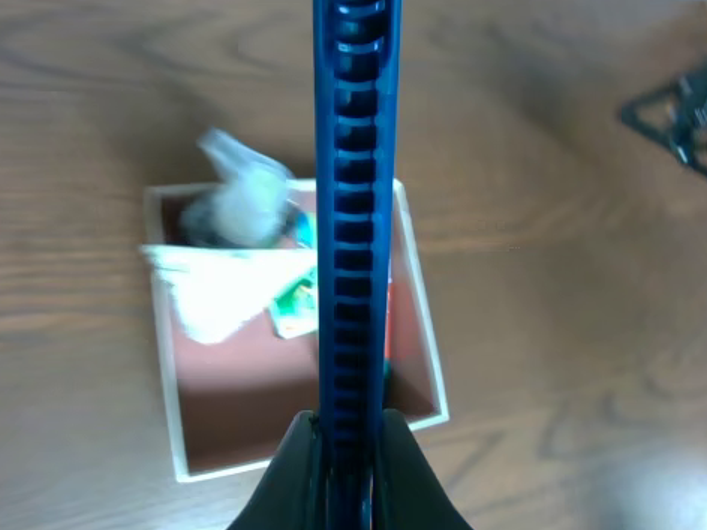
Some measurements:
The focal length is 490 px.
the spot at pixel column 403, row 506 distance from viewpoint	60 millimetres.
the spot at pixel column 5, row 494 camera depth	327 millimetres.
measured distance the spot at pixel column 59, row 496 to the spot at pixel column 451, row 315	363 millimetres.
the spot at pixel column 171, row 366 / the spot at pixel column 5, row 494 distance	160 millimetres.
